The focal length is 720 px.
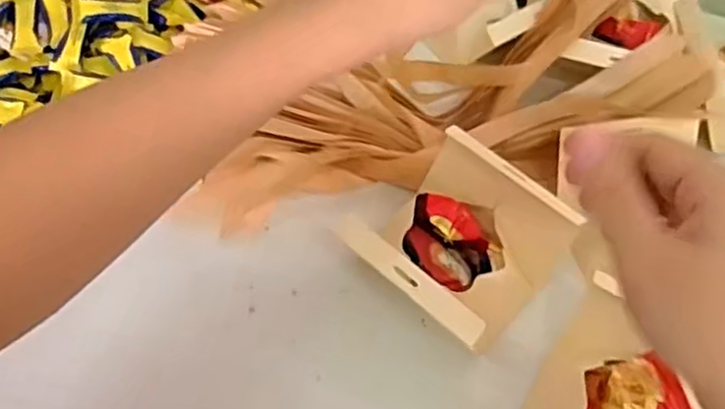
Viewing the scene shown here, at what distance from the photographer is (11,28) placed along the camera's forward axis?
62.3 centimetres

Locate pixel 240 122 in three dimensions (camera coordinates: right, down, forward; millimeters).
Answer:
(-60, -40, 355)

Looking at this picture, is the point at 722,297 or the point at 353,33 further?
the point at 353,33

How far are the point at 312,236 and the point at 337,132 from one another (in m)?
0.09

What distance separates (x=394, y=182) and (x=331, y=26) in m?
0.28

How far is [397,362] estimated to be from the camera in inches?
20.83

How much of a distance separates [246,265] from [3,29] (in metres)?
0.30

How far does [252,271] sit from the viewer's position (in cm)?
56.1

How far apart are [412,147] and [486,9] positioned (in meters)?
0.18

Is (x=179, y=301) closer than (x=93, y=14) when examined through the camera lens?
Yes

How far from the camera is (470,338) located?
47.0 centimetres

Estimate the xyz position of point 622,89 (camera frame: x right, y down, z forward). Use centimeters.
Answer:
(22.4, -9.9, 62.5)

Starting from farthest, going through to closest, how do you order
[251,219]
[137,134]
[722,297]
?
[251,219]
[137,134]
[722,297]

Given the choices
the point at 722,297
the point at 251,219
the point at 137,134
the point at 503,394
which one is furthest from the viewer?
the point at 251,219

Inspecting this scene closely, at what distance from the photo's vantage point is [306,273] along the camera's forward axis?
56.6cm

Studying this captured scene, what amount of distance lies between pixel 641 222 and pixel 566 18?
0.37 metres

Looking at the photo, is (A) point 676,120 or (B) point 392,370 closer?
(B) point 392,370

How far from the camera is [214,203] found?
0.58 meters

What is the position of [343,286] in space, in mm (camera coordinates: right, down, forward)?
(-15, 64, 565)

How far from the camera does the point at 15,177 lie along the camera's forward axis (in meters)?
0.31

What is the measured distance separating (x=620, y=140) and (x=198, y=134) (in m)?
0.19

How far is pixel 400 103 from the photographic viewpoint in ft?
2.03

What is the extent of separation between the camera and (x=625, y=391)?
46.5 centimetres
